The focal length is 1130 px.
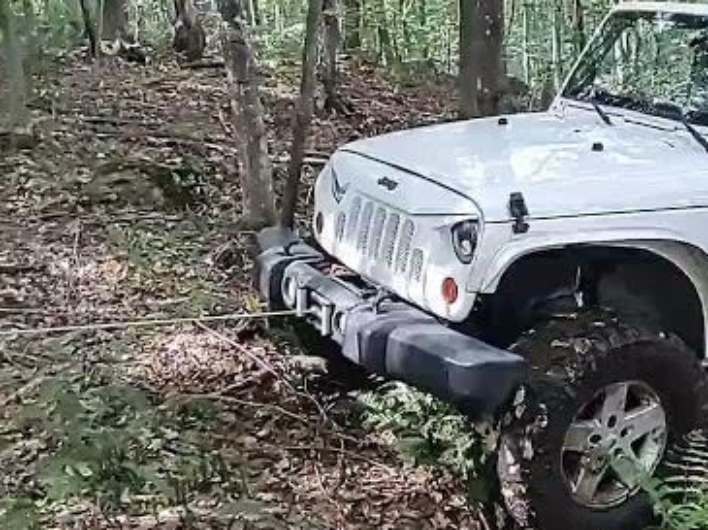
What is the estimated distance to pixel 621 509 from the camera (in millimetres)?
4264

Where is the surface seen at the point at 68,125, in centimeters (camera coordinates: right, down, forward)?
(-225, -110, 922)

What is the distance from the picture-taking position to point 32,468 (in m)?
4.72

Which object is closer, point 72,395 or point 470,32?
point 72,395

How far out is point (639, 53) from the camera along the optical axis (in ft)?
18.1

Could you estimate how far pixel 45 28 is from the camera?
11074mm

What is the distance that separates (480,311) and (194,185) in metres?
4.29

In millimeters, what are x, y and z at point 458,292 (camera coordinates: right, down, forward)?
(383, 99, 4111)

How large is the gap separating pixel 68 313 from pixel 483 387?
10.4ft

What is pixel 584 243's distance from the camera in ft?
13.7

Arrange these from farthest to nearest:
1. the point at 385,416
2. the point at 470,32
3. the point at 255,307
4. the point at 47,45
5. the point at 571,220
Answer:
1. the point at 47,45
2. the point at 470,32
3. the point at 255,307
4. the point at 385,416
5. the point at 571,220

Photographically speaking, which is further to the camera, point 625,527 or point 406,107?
point 406,107

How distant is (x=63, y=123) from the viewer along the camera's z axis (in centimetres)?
924

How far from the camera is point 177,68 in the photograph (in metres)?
12.4

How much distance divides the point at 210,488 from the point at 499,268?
5.04ft

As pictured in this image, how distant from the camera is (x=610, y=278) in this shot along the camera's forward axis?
4592mm

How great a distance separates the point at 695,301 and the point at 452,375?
1329 millimetres

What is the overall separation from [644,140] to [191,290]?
2891mm

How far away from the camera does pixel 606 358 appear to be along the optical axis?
13.6 ft

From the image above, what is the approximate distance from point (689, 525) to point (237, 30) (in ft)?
12.7

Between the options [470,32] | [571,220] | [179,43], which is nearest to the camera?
[571,220]

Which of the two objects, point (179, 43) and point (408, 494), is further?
point (179, 43)

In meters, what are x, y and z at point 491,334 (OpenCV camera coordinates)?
(0.56, 0.28, 4.57)
